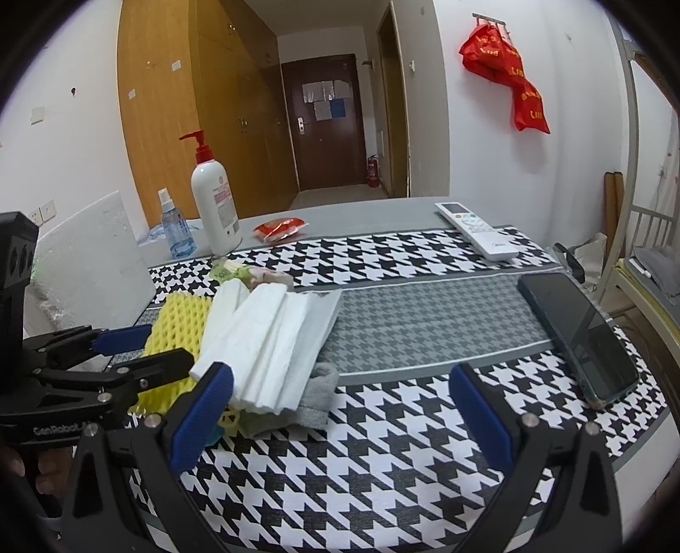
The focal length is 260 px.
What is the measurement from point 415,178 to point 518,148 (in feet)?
2.748

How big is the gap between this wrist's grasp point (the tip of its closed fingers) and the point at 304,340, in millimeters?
45

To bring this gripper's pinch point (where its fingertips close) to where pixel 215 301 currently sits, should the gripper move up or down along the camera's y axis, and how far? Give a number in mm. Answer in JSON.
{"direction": "up", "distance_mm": 27}

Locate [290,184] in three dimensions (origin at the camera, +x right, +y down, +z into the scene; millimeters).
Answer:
(-650, -1382, 3200)

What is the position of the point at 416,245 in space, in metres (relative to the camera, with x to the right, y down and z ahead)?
(0.099, -0.058, 0.326)

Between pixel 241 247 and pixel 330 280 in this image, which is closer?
pixel 330 280

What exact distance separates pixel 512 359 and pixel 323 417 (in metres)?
0.147

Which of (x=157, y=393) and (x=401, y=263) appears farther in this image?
(x=401, y=263)

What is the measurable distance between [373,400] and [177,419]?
0.124 metres

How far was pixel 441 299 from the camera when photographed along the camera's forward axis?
0.233 metres

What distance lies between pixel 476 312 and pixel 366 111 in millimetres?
3748

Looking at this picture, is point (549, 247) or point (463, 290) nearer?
point (463, 290)

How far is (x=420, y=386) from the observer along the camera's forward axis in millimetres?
163

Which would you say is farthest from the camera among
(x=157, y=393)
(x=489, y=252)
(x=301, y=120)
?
(x=301, y=120)

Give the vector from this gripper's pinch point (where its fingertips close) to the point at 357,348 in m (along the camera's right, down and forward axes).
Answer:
(0.012, 0.009, 0.070)

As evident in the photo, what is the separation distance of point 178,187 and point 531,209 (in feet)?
6.854

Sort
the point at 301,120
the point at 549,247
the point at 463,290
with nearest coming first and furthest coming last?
the point at 463,290 < the point at 549,247 < the point at 301,120

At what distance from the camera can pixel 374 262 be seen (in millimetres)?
304

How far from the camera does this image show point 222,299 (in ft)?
0.618

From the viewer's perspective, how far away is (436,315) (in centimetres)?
21.7

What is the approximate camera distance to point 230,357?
0.131 metres

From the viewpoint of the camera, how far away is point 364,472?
12.0 cm

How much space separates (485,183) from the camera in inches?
44.47

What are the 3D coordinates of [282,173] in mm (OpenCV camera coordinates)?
(-674, -1356, 2774)

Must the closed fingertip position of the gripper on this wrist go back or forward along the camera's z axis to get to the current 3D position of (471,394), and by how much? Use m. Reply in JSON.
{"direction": "back", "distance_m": 0.046}

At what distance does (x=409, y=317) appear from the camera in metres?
0.220

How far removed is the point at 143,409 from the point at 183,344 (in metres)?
0.054
